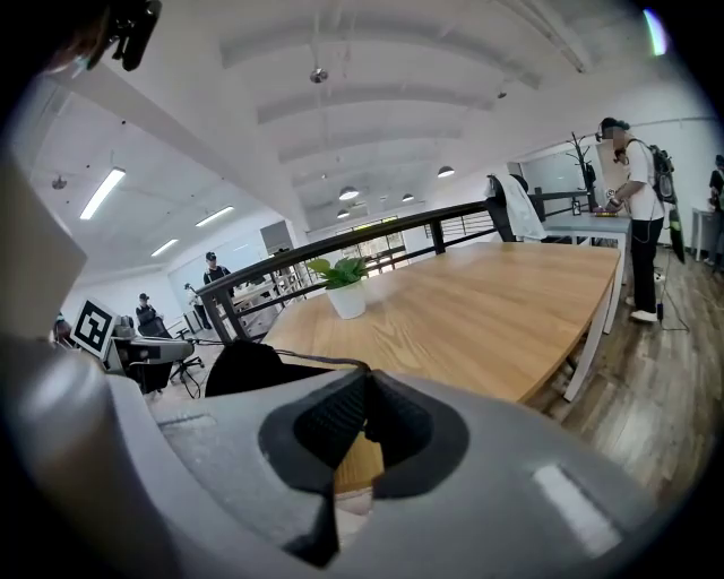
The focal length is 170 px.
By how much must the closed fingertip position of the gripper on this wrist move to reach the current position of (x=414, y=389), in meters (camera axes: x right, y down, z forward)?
(0.032, 0.000, -0.031)

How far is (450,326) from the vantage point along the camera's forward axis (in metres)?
0.301

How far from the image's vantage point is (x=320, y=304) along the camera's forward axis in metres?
0.688

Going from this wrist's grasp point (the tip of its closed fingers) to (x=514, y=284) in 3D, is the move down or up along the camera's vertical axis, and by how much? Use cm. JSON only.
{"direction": "up", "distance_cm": 5.0}

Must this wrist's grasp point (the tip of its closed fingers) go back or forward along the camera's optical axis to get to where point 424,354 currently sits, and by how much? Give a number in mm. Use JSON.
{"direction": "forward", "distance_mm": 149}

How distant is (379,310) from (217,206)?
5631 millimetres

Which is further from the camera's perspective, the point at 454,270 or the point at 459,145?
the point at 459,145

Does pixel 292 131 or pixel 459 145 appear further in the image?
pixel 459 145

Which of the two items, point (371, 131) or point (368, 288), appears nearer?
point (368, 288)

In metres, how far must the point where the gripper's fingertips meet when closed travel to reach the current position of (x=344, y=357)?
0.219

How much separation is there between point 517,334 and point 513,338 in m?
0.014

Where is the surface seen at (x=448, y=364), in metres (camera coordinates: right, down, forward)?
(0.119, 0.117, 0.218)

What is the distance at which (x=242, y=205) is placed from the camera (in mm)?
3901

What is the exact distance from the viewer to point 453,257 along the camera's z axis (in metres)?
0.799

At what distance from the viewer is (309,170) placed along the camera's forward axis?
13.423 feet

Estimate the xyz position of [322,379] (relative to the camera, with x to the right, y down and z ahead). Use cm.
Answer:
(-2.3, 5.1, 8.3)

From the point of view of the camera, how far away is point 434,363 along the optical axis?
23.0cm

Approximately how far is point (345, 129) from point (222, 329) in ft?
14.391

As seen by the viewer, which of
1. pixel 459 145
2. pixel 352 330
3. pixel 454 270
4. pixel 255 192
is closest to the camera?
pixel 352 330

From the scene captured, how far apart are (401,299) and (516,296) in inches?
11.80

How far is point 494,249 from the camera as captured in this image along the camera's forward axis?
70.6 centimetres

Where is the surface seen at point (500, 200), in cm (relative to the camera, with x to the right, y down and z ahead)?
(81.2, -49.7, 81.1)

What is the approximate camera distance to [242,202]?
3867 mm

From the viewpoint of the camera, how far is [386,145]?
13.098ft

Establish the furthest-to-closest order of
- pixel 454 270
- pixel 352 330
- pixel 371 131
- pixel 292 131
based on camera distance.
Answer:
1. pixel 371 131
2. pixel 292 131
3. pixel 454 270
4. pixel 352 330

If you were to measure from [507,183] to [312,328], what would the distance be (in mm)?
1280

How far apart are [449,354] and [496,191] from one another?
1.111m
